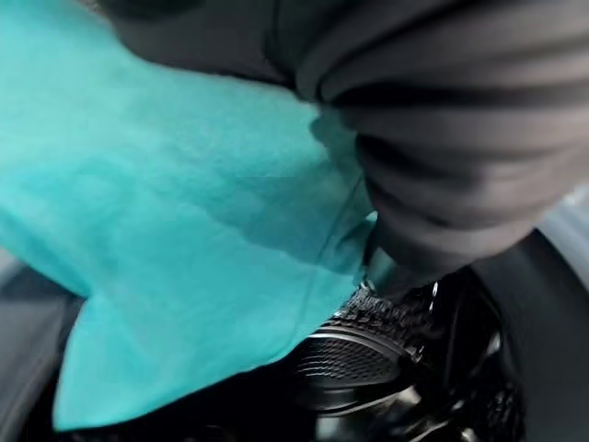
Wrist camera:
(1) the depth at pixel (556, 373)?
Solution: 2.7 inches
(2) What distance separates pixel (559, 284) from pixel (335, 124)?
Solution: 2.7 inches
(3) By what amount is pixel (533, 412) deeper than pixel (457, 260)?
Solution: 0.9 inches
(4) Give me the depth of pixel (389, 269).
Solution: 3.5 inches
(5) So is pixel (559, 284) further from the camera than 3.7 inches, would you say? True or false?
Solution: false
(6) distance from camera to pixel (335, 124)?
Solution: 3.2 inches
